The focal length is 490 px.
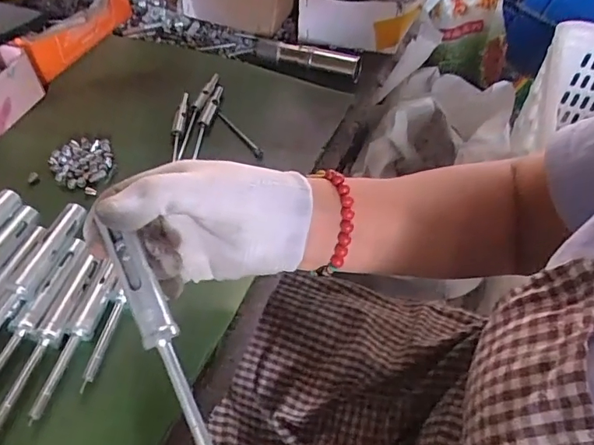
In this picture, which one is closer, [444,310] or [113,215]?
[113,215]

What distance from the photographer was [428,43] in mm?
744

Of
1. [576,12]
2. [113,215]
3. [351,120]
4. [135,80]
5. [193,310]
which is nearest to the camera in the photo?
[113,215]

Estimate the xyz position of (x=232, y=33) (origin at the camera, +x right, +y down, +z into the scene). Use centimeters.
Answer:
(-8.1, -23.8, 60.1)

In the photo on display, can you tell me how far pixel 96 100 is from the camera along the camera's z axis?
0.514 m

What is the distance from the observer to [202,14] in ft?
2.009

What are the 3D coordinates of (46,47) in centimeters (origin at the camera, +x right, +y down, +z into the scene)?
(-26.9, -18.8, 50.3)

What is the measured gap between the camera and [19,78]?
0.471 m

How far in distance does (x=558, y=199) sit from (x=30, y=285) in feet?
1.192

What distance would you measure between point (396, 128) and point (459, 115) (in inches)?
5.70

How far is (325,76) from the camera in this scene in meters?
0.537

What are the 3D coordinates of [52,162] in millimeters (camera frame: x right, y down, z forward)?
(-229, -56, 442)

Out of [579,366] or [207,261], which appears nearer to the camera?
[579,366]

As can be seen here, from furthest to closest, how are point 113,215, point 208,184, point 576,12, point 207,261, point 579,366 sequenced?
point 576,12
point 207,261
point 208,184
point 113,215
point 579,366

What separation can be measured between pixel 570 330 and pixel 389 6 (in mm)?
440

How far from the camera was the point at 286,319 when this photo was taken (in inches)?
19.36

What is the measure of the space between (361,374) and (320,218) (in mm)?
214

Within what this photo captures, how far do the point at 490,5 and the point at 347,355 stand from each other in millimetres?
894

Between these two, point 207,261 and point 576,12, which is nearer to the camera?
point 207,261

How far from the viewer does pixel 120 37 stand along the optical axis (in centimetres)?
59.7

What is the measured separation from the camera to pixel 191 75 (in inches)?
21.79

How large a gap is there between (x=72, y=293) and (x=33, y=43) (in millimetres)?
303

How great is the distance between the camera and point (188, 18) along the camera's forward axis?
2.017 feet
